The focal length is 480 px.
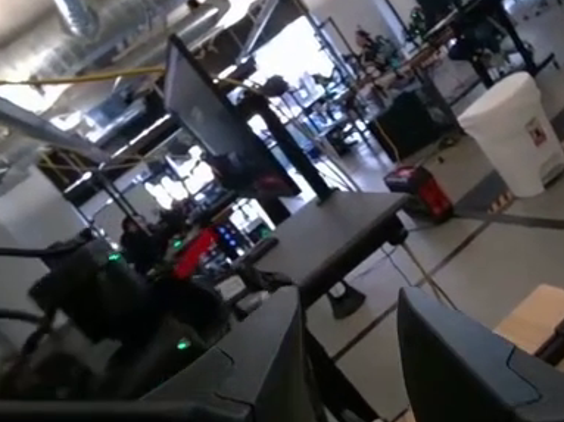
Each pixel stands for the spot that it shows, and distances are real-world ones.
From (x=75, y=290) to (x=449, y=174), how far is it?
383.1 cm

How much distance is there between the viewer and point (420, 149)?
4742 mm

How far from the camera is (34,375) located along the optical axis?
0.290m

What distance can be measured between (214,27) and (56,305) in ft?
17.171

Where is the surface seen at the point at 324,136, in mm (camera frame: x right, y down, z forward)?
(458, -790, 5074)

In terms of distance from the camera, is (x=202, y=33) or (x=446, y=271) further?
(x=202, y=33)

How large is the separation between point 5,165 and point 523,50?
4.977 metres

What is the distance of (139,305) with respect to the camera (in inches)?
14.07

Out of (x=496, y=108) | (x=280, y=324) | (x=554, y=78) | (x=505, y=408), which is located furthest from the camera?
(x=554, y=78)

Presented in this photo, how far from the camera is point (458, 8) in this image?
4276mm

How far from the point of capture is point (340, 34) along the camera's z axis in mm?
4992

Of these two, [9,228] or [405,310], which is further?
[9,228]

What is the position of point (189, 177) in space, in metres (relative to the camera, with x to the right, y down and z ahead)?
(-0.911, -0.333, 4.825)

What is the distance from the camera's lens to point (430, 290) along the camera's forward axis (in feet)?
8.403

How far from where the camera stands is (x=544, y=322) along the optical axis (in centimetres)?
61.8

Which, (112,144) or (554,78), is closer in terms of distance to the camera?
(554,78)

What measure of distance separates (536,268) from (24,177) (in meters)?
4.737

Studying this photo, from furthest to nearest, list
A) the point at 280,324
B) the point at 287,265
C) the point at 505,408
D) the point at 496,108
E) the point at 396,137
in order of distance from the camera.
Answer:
the point at 396,137
the point at 496,108
the point at 287,265
the point at 280,324
the point at 505,408

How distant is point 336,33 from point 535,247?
3460 mm

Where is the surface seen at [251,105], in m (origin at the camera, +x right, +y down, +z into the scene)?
(-0.076, -0.266, 1.220)

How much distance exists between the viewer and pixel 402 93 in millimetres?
4711

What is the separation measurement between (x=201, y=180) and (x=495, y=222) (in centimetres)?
296.9

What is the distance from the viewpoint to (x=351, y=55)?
4991 mm
